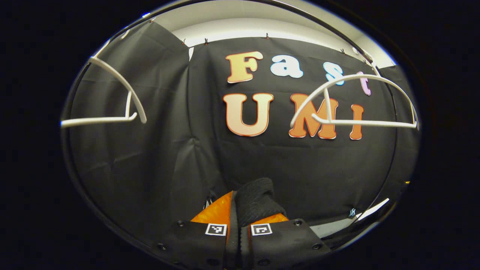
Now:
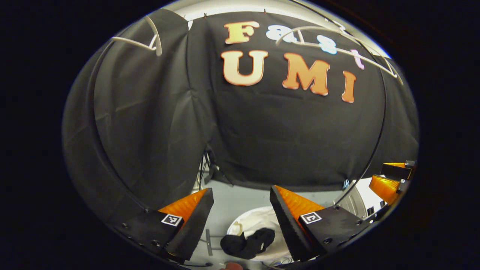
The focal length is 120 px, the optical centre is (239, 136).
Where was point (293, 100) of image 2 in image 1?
[300, 149]
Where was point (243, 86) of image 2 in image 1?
[247, 136]
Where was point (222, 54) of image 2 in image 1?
[225, 98]
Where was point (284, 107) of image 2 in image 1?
[291, 156]
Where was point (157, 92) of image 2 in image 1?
[157, 140]
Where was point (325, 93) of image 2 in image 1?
[333, 136]
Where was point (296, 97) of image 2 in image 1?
[303, 146]
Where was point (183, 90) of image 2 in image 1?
[185, 138]
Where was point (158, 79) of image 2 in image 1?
[157, 126]
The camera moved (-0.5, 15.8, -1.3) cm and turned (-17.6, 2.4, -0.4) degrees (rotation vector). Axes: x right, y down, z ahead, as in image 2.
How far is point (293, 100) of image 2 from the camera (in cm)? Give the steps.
Match in image 1: (300, 149)
Lens distortion: too large to triangulate
Depth by eye ≈ 73.0 cm
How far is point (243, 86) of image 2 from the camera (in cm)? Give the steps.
Match in image 1: (247, 136)
Lens distortion: too large to triangulate
Depth by eye ≈ 79.0 cm
